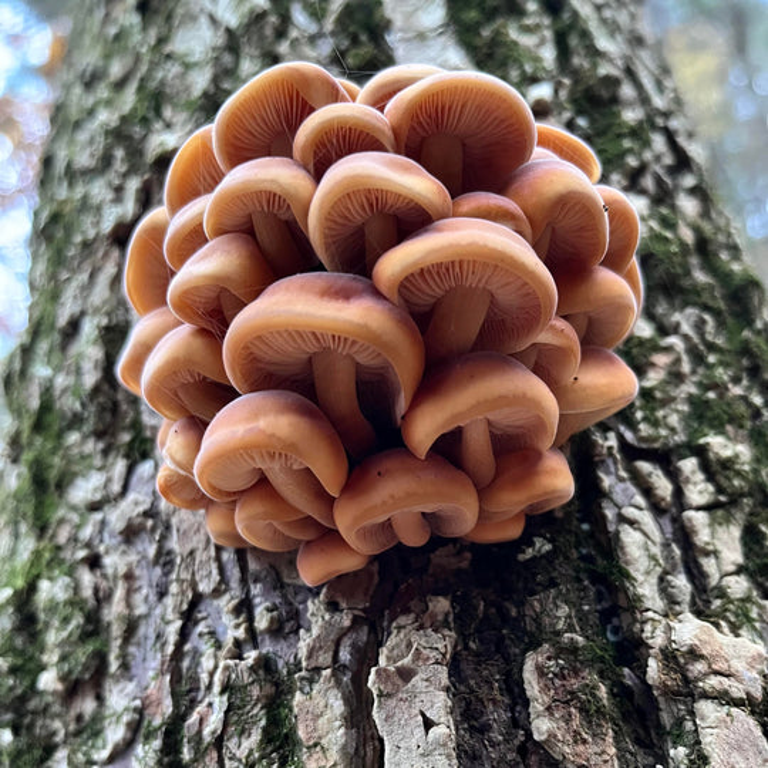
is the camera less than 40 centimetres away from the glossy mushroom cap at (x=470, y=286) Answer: Yes
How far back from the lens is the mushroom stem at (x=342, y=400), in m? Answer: Maybe 0.235 metres.
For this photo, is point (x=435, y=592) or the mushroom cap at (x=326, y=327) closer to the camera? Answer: The mushroom cap at (x=326, y=327) is the nearer one.
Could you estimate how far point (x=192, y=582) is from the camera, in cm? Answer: Looks like 27.3 centimetres.
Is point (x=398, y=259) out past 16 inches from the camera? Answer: No
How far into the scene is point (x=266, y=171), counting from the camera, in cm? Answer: It's 21.9 centimetres away.
